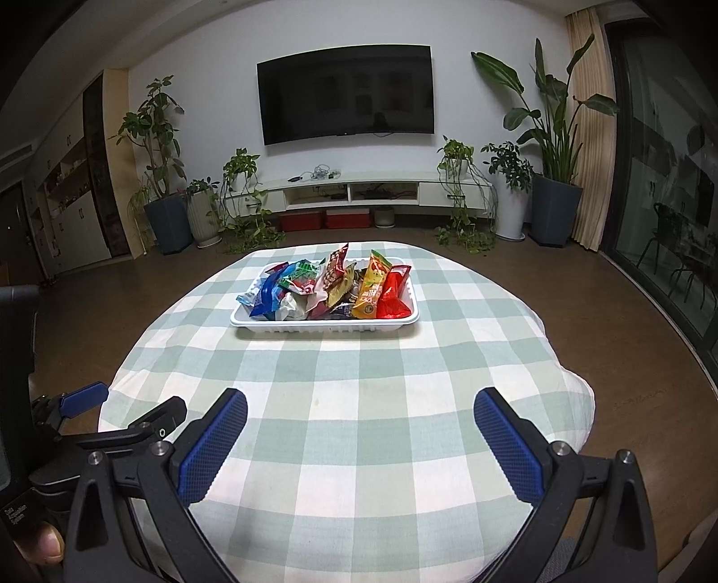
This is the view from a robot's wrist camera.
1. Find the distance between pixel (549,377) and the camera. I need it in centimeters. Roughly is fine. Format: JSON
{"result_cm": 29}
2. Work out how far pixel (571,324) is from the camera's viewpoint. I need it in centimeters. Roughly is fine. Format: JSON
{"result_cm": 117}
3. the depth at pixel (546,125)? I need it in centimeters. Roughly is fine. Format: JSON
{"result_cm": 161}
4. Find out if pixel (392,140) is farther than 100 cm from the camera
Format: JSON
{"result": true}
